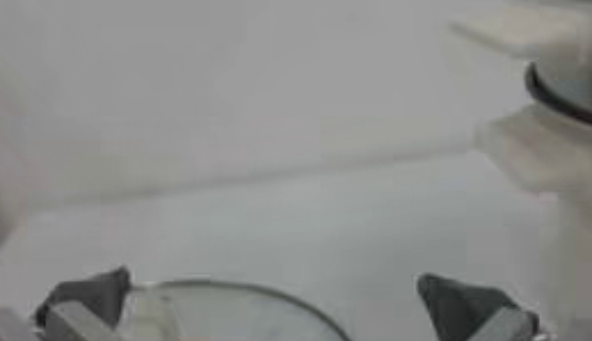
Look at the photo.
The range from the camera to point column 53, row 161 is 29.5 inches.
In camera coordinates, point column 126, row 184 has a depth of 29.7 inches.
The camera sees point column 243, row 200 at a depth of 27.5 inches.
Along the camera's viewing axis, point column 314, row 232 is 24.2 inches out.
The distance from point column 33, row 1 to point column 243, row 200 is 10.9 inches.
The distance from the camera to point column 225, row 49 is 27.8 inches.
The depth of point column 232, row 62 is 28.0 inches.
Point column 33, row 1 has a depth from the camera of 27.3 inches.
